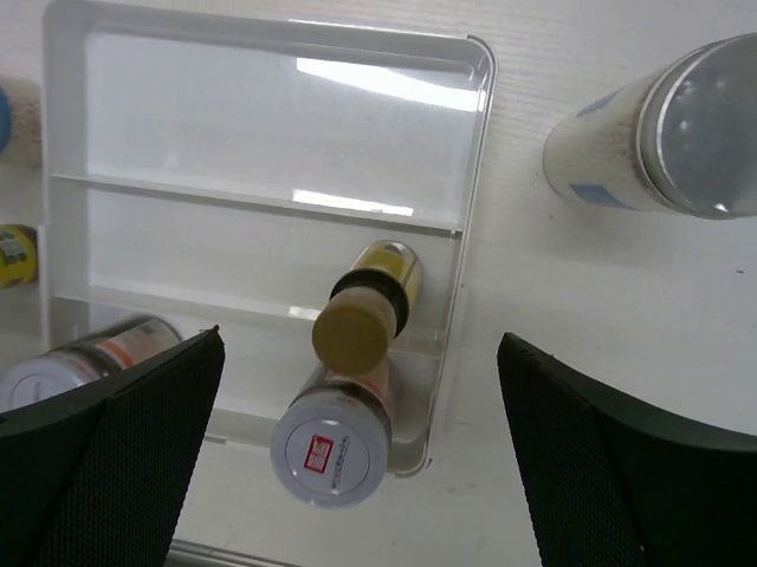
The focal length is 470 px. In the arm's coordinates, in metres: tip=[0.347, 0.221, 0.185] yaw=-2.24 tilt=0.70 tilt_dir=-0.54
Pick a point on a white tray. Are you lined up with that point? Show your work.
White tray: pixel (230, 156)
Where the gripper would land if it went straight down: (364, 331)
Gap right in the image ≈ -0.113 m
Gap up in the image ≈ 0.073 m
Image right, in the arm's axes = (cos(yaw), sin(yaw)) = (cos(-2.24), sin(-2.24)) = (-0.620, -0.784)
Image up, in the arm's axes = (-sin(yaw), cos(yaw)) = (0.784, -0.620)
Move = gap right · image right + gap up · image up = -0.113 · (-0.620, -0.784) + 0.073 · (0.784, -0.620) = (0.127, 0.043) m
Target = tip + move = (0.347, 0.221) + (0.127, 0.043) = (0.474, 0.264) m
Length of the move = √(0.127² + 0.043²) = 0.134 m
Lined up (within 0.02 m)? 0.134 ≥ 0.02, so no
